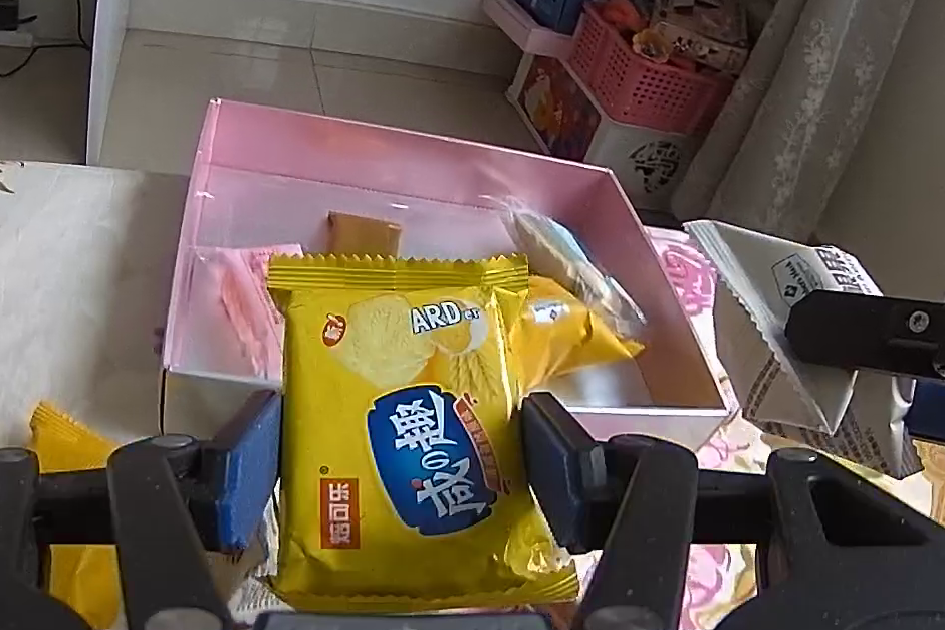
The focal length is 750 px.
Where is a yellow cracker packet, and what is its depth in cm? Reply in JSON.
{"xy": [555, 339], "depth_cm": 32.6}
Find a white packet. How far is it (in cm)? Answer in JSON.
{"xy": [778, 274], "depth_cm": 18.0}
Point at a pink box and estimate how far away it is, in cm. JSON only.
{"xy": [270, 175], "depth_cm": 42.5}
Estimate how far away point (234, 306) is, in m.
0.319
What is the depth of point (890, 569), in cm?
6.0
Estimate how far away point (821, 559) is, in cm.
6.5
